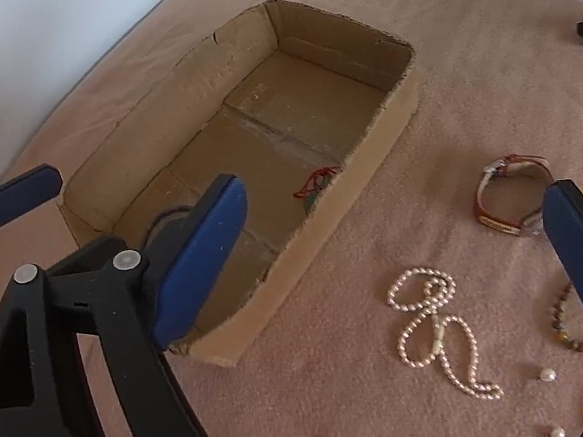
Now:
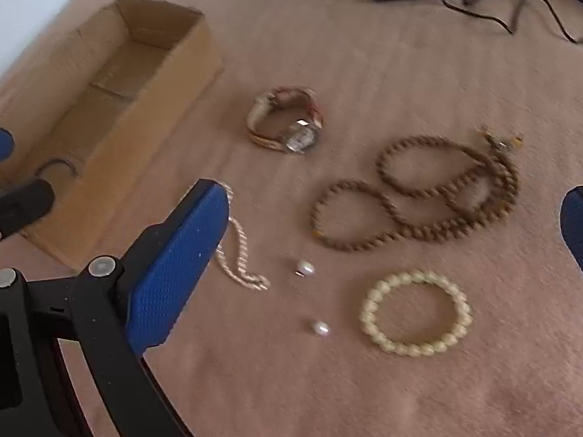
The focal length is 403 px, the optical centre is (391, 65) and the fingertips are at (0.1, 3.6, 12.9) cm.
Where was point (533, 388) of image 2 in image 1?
out of view
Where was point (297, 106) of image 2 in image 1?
[525, 175]
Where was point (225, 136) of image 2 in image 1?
[437, 207]
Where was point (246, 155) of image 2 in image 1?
[468, 235]
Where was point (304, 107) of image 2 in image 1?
[534, 178]
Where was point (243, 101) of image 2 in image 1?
[453, 161]
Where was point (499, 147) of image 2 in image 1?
out of view
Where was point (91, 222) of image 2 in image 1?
[259, 318]
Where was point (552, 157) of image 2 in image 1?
out of view
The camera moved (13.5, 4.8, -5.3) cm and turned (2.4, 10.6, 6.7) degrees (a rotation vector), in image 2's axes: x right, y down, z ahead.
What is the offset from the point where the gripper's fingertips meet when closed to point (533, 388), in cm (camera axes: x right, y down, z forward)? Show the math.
Same point in image 1: out of view, so can't triangulate
Estimated depth ~ 16.7 cm
Right of the camera ~ 8.3 cm
Down from the camera ~ 18.9 cm
From the fingertips = (right, down, depth) - fingertips = (8.3, 18.9, 16.7) - (0.1, 3.6, 12.9) = (8.2, 15.3, 3.8) cm
Between the fingers? no
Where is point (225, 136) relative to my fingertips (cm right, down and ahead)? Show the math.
Same point in image 1: (437, 207)
Lens distortion: too large to triangulate
Estimated depth ~ 31.7 cm
Right of the camera ~ -14.0 cm
Down from the camera ~ 6.0 cm
From the fingertips = (right, down, depth) - fingertips = (-14.0, 6.0, 31.7) - (0.1, 3.6, 12.9) = (-14.1, 2.4, 18.8) cm
Between the fingers? no
